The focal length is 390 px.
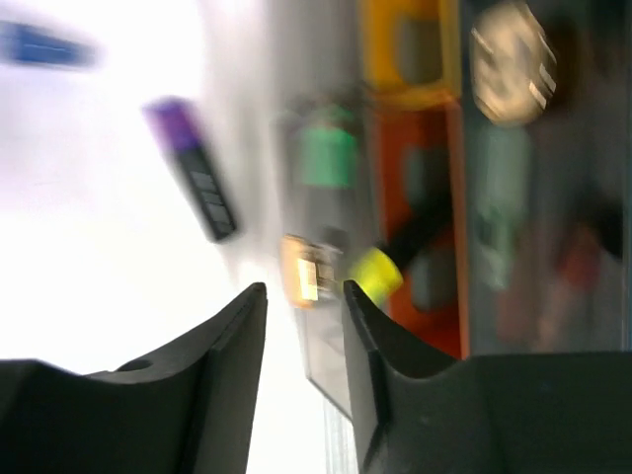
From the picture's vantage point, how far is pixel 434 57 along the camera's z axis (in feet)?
0.89

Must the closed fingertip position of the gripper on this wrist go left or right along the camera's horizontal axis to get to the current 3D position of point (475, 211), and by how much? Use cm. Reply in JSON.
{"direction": "right", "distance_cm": 8.5}

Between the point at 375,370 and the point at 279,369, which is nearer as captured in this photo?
the point at 375,370

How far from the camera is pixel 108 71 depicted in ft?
0.85

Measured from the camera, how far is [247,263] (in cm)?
31.4

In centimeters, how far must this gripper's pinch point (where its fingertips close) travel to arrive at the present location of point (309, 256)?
4.9

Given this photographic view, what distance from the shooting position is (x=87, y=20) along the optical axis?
250 millimetres

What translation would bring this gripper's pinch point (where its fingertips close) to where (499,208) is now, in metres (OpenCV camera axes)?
(0.092, -0.034, 0.037)

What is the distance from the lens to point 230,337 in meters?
0.09

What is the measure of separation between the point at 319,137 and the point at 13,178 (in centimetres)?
19.2

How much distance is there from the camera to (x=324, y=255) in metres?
0.21

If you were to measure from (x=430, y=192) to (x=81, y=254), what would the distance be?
0.24 metres

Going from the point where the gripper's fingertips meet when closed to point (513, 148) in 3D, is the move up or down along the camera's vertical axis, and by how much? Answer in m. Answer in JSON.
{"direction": "up", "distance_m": 0.060}

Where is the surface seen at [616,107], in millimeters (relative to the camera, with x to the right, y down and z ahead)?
(104, -46, 135)

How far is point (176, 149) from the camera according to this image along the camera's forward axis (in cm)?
27.0

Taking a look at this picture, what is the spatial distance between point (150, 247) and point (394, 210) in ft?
0.57

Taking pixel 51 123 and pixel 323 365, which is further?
pixel 323 365

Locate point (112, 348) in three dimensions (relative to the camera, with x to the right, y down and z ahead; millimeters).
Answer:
(-146, 77, 275)

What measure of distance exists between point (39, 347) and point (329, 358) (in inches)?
8.77

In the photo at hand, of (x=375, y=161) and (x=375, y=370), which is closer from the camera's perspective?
(x=375, y=370)

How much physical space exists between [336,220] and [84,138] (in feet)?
0.58

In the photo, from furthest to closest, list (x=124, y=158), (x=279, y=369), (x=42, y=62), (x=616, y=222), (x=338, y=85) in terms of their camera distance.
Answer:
(x=279, y=369) > (x=338, y=85) > (x=124, y=158) > (x=42, y=62) > (x=616, y=222)

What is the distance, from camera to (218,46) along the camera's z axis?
0.945ft

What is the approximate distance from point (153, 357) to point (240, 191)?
0.775 ft

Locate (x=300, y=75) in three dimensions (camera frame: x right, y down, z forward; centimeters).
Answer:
(-1.4, -13.5, 31.9)

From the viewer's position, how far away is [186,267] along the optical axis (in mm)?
293

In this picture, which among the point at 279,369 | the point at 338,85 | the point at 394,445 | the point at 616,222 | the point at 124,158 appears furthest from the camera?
the point at 279,369
